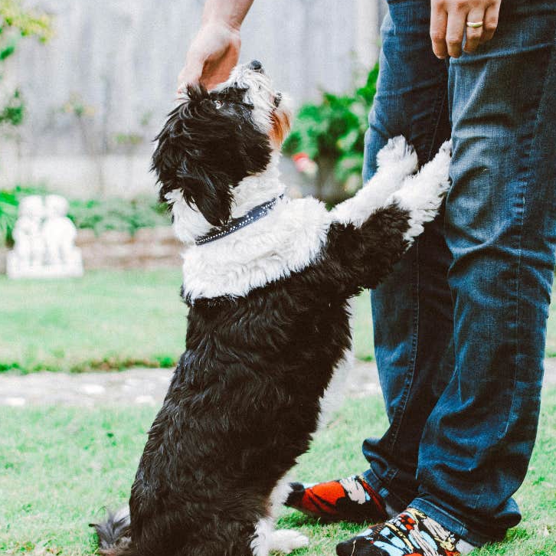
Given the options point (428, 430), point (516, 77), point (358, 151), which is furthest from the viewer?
point (358, 151)

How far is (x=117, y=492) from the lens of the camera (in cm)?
264

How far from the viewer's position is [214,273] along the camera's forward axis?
212 centimetres

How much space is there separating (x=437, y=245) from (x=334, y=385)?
1.82 ft

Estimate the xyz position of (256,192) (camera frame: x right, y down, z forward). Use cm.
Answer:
(-6, -26, 225)

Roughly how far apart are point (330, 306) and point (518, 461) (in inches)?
25.6

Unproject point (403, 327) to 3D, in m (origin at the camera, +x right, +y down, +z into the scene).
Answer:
(0.40, 0.16, 2.39)

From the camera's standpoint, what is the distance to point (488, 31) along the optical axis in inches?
70.8

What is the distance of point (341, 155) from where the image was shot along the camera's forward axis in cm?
839

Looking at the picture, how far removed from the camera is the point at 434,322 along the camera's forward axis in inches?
92.9

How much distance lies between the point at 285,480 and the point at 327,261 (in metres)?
0.63

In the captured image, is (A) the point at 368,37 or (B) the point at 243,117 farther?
(A) the point at 368,37

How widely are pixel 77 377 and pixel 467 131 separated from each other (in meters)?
2.87

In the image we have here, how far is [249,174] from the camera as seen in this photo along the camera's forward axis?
224 cm

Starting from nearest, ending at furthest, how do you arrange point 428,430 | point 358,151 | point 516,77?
point 516,77 < point 428,430 < point 358,151

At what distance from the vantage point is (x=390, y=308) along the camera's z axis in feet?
7.91

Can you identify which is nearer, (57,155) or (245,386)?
(245,386)

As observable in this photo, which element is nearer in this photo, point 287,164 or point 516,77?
point 516,77

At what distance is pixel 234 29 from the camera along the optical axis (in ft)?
8.01

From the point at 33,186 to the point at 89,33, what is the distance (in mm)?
1828

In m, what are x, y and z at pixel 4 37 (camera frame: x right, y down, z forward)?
(-2.87, -2.53, 7.86)

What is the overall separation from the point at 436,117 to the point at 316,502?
1259 mm

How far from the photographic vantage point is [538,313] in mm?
1948
